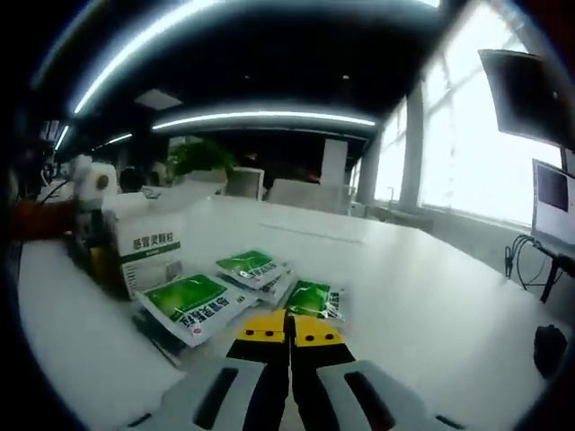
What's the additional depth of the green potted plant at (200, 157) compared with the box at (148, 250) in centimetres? Around 63.2 centimetres.
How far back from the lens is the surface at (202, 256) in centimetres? Around 25.5 centimetres.
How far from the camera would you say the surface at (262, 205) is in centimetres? Around 98.3 centimetres.
